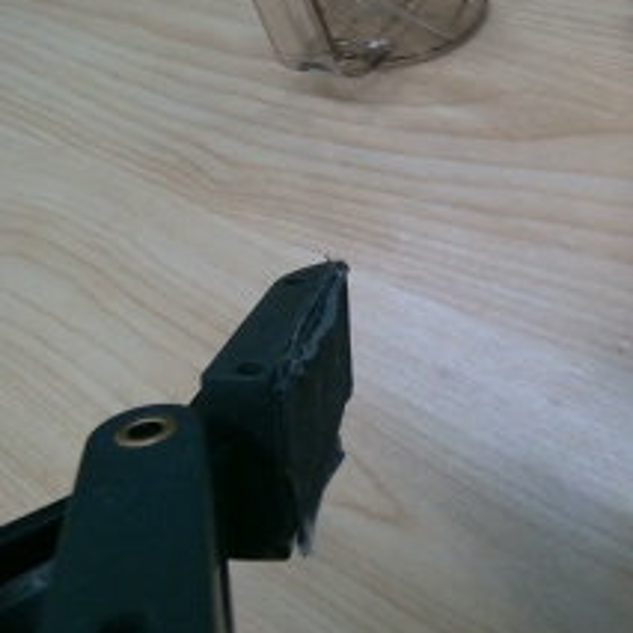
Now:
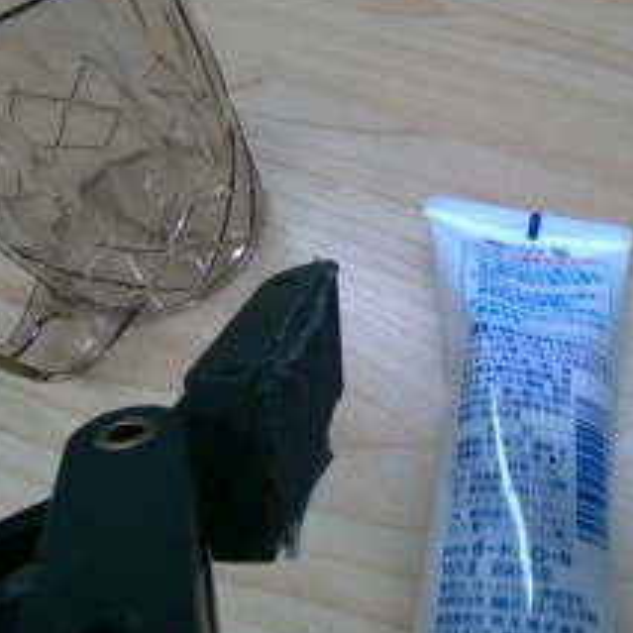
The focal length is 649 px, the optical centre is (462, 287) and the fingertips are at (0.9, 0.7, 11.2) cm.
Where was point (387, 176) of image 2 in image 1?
out of view
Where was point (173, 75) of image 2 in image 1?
out of view
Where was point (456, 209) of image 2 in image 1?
out of view
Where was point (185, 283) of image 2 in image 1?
[438, 26]
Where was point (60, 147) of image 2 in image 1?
out of view
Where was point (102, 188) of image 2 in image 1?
out of view
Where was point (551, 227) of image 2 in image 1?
out of view
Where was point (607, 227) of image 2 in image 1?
out of view
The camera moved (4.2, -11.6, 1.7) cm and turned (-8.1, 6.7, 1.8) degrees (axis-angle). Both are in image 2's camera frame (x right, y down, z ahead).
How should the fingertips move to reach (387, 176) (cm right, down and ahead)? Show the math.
Same point in image 1: out of view, so can't triangulate
Depth by eye ≈ 21.5 cm
Right of the camera = (x − centre x) × depth / focal length = (387 − 462) × 21.5 / 649 = -2.5 cm
Down from the camera = (y − centre y) × depth / focal length = (176 − 287) × 21.5 / 649 = -3.7 cm
From the fingertips = (right, down, depth) − fingertips = (-2.5, -3.7, 21.5) − (0.9, 0.7, 11.2) = (-3.4, -4.4, 10.3) cm
Is that point where the fingertips would close? no
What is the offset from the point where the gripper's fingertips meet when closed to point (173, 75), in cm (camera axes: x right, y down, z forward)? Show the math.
Same point in image 1: out of view, so can't triangulate
Depth by eye ≈ 14.1 cm
Right of the camera = (x − centre x) × depth / focal length = (173 − 462) × 14.1 / 649 = -6.3 cm
Down from the camera = (y − centre y) × depth / focal length = (75 − 287) × 14.1 / 649 = -4.6 cm
From the fingertips = (right, down, depth) − fingertips = (-6.3, -4.6, 14.1) − (0.9, 0.7, 11.2) = (-7.2, -5.3, 2.9) cm
Is that point where the fingertips would close? no
